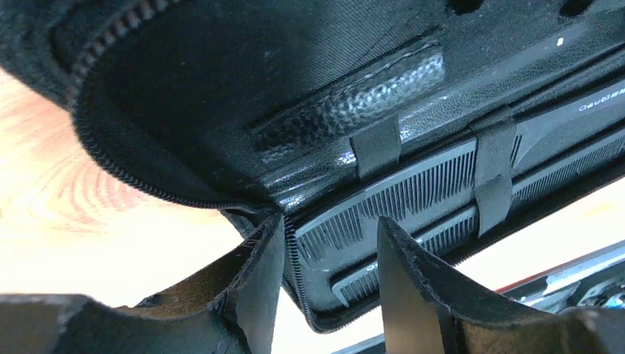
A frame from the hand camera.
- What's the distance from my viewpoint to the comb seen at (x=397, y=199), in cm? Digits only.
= 16.2
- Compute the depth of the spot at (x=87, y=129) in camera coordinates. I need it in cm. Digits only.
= 9.8
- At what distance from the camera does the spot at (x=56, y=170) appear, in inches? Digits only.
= 4.6
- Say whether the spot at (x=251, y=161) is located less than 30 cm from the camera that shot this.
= yes
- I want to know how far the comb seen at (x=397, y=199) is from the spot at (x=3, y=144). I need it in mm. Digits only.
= 129
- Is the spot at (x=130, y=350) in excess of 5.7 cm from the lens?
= no
